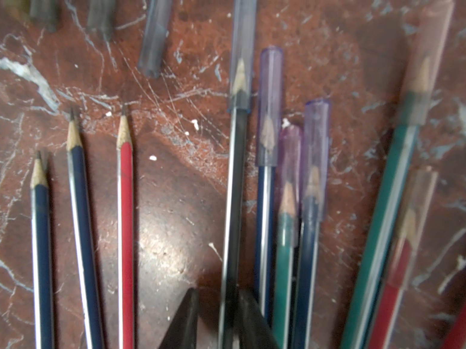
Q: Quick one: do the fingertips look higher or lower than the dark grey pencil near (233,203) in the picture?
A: Lower
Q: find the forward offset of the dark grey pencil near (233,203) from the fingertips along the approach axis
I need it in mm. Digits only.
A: 14
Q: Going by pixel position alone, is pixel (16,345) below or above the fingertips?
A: Below
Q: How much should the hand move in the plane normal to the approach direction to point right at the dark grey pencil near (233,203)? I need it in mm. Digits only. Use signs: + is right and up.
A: 6, 40
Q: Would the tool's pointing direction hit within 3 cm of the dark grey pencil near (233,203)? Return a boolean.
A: False
